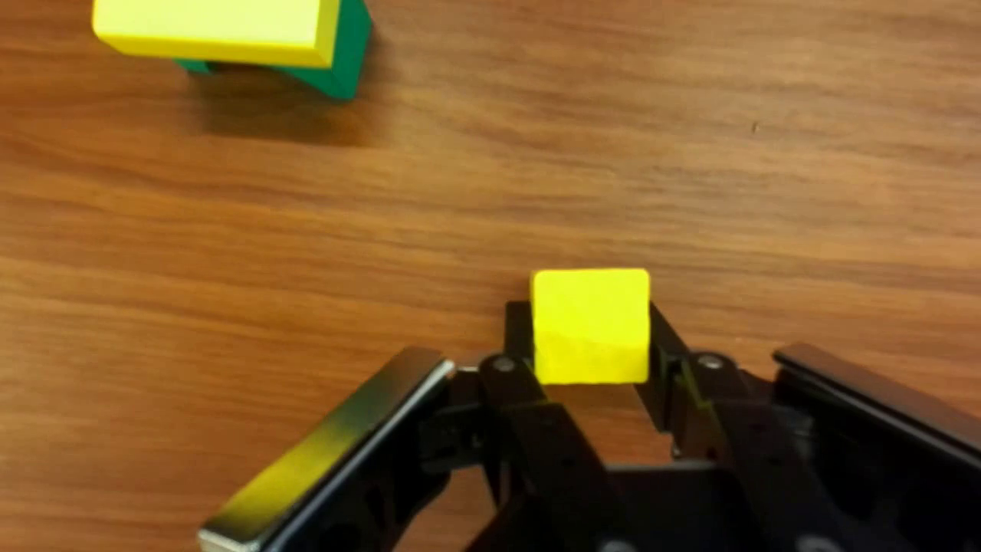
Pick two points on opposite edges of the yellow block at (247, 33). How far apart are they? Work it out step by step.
Physical size ≈ 6.5 cm
Edges: (96, 33), (336, 33)
Size in pixels = 336 − 96 = 240 px
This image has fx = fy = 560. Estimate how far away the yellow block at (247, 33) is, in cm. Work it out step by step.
Depth = focal length × physical size ÷ size in pixels = 560 × 6.5 ÷ 240 = 15.2 cm
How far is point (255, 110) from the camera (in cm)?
20.2
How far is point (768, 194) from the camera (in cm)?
18.9
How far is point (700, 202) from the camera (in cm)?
19.1
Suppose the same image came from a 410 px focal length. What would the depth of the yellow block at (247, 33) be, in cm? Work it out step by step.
Depth = focal length × physical size ÷ size in pixels = 410 × 6.5 ÷ 240 = 11.1 cm
